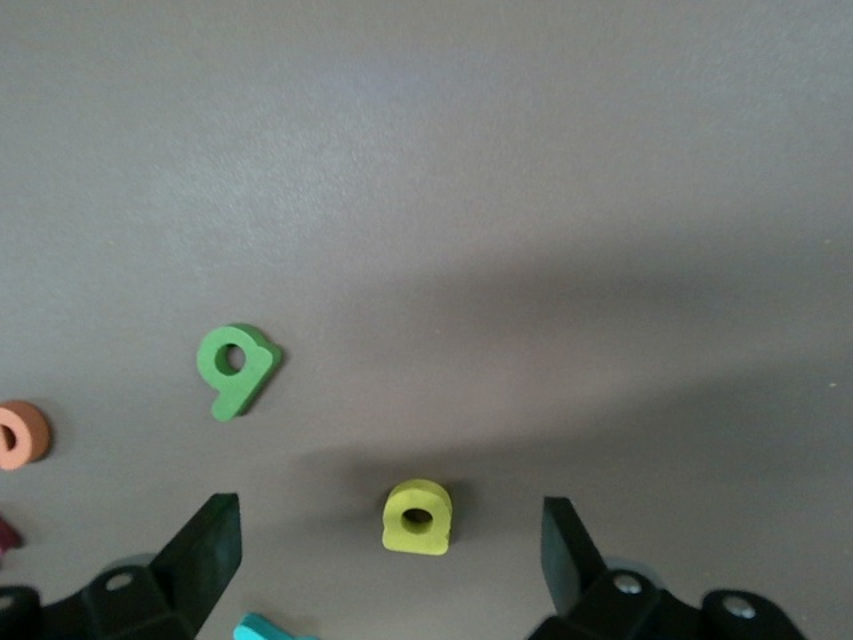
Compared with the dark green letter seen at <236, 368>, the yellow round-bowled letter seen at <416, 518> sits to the right in the photo.
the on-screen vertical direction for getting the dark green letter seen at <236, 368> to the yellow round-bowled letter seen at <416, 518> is down
